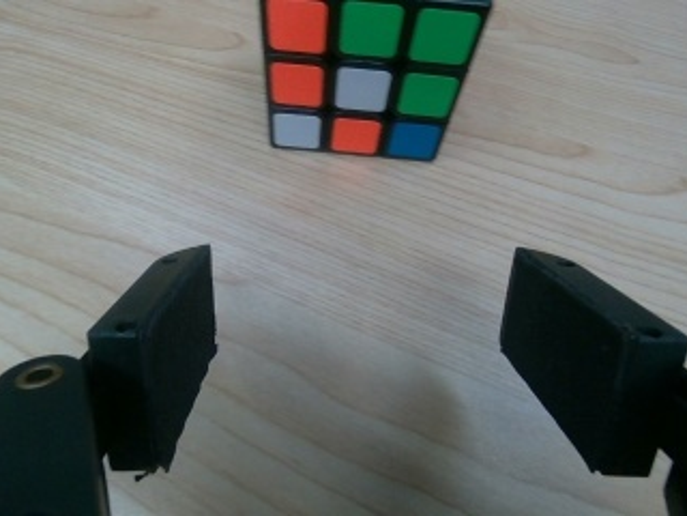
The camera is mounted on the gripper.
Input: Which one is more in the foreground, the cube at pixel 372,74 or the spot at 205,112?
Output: cube at pixel 372,74
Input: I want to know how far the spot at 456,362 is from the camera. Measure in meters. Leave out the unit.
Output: 0.125
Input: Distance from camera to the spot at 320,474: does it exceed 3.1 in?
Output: yes
